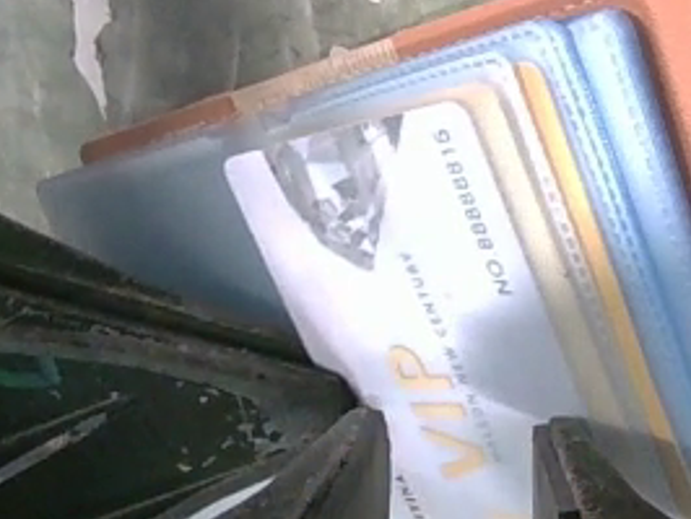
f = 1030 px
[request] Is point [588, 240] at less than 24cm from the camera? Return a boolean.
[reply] True
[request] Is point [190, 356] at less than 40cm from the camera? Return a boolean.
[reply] True
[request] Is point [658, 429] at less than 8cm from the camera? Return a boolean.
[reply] False
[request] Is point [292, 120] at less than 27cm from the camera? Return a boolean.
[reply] True
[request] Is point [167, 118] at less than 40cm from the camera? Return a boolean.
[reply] True
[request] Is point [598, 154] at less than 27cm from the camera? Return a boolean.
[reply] True
